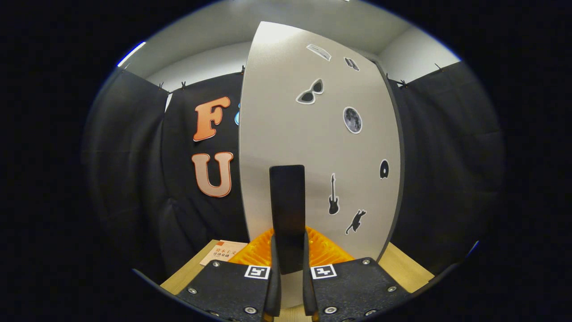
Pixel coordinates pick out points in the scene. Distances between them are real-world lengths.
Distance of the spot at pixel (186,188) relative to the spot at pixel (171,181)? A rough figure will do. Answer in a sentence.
I'd say 13 cm.
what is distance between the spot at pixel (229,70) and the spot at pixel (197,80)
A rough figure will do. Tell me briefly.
About 29 cm apart.
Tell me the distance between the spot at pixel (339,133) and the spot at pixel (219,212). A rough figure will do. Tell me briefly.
Straight line: 81 cm.
